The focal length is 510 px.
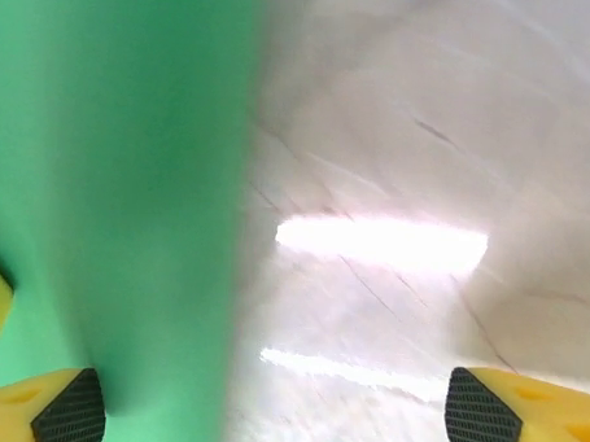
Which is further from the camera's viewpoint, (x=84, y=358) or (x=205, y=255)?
(x=84, y=358)

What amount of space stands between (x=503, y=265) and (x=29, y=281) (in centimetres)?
10.4

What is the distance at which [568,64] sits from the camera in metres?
0.070

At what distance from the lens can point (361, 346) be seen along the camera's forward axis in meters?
0.108

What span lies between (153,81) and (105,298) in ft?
0.170

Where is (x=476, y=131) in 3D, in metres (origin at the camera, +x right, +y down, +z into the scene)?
(0.028, -0.014, 0.078)

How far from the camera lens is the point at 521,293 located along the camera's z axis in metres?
0.091

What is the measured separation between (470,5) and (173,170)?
0.053 metres

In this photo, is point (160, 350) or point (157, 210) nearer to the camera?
point (157, 210)

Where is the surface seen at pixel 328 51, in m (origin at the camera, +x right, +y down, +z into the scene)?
(0.005, -0.026, 0.078)

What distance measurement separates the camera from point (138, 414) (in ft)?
0.421

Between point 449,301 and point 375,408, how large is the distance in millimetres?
36

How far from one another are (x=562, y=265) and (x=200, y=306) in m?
0.068

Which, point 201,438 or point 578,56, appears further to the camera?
point 201,438

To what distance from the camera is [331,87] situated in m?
0.081

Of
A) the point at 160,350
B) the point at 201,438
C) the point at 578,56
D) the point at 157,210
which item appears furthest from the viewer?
the point at 201,438

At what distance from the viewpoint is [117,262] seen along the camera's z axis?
0.333ft

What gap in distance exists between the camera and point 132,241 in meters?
0.098

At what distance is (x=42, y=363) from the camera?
0.139 m

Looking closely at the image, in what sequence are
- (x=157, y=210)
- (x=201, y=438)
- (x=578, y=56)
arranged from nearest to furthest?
(x=578, y=56), (x=157, y=210), (x=201, y=438)

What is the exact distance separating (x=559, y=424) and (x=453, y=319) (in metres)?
0.029

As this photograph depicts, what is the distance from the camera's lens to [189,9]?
0.072 metres

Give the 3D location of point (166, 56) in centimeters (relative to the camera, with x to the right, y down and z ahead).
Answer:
(-2.0, -2.5, 7.6)
